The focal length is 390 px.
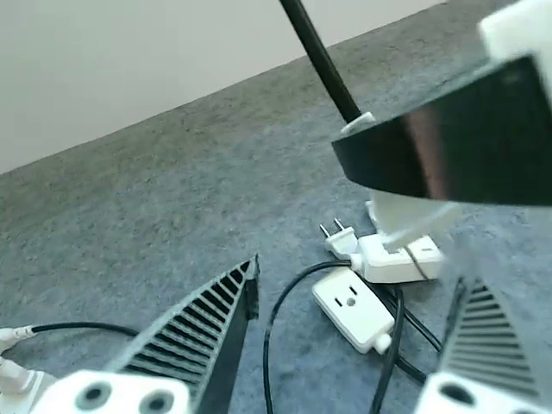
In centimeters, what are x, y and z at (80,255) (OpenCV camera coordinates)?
(-17.4, 4.2, 35.1)

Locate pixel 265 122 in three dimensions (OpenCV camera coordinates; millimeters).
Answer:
(-11, -92, 417)

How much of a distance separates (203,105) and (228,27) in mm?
92

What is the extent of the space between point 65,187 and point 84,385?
408 mm

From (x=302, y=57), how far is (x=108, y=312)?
1.208 feet

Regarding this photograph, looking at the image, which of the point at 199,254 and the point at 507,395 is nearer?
the point at 507,395

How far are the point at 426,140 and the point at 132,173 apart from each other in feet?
1.26

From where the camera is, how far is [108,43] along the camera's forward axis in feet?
1.38

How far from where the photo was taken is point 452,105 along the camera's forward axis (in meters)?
0.07

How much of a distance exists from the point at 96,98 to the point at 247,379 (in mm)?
366

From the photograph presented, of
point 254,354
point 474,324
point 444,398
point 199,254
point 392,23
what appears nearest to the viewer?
point 444,398

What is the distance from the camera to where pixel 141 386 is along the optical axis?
73mm

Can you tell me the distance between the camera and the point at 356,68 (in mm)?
445

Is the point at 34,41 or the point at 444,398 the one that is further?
the point at 34,41

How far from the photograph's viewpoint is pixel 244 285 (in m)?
0.12

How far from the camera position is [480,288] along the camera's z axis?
0.10 m

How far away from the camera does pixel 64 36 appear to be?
40.5 centimetres

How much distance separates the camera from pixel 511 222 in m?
0.27

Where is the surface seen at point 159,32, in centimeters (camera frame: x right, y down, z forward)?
(-12.6, -19.3, 42.8)

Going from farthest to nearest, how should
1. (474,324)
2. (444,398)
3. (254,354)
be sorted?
(254,354), (474,324), (444,398)

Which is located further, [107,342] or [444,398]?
[107,342]

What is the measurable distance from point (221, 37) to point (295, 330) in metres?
0.35

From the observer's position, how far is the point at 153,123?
18.52 inches
